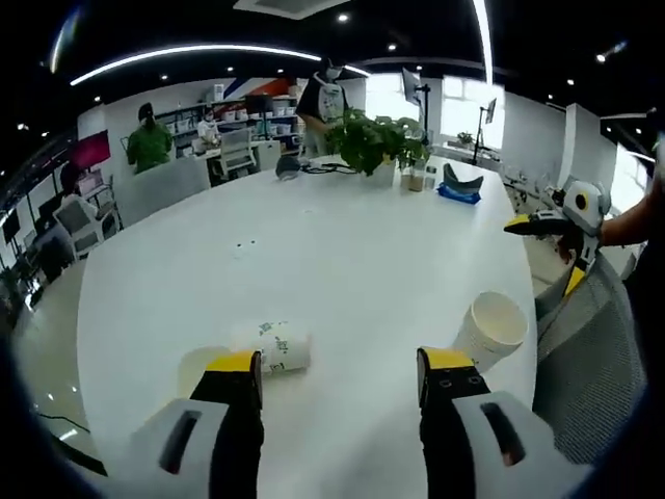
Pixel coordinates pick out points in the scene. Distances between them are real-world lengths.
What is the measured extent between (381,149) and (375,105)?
5.75 metres

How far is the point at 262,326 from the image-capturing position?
0.700 ft

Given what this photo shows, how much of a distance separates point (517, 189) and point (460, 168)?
120.39 inches

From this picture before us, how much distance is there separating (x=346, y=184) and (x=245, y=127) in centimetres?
497.4

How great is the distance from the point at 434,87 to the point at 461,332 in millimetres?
6210

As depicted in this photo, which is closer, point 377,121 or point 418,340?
point 418,340

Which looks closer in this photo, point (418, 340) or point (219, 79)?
point (418, 340)

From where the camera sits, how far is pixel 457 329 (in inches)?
10.79

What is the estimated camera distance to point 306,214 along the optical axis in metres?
0.60

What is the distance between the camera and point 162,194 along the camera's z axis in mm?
710

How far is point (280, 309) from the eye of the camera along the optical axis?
317 mm

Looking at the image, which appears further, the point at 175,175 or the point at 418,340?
the point at 175,175

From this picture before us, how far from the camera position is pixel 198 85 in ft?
10.30

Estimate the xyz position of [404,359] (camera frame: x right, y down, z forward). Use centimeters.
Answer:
(8.4, 13.8, 24.3)

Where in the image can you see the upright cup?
(488, 331)

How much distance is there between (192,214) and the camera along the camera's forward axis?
647 mm

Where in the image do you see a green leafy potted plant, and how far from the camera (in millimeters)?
(376,142), 659 millimeters

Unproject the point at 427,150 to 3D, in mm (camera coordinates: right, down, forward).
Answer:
(356, -392, 756)

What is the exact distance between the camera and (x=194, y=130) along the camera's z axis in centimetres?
350.3
